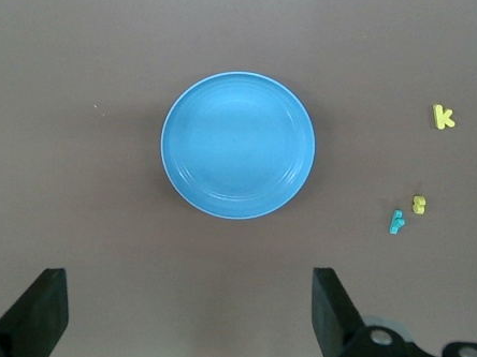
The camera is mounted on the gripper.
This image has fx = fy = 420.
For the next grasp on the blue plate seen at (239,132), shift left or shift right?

Right.

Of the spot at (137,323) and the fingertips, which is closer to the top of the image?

The fingertips.

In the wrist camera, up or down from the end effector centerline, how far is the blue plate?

0.5 inches up.

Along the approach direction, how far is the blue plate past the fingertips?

15.3 inches.

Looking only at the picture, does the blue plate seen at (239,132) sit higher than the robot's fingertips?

Yes.

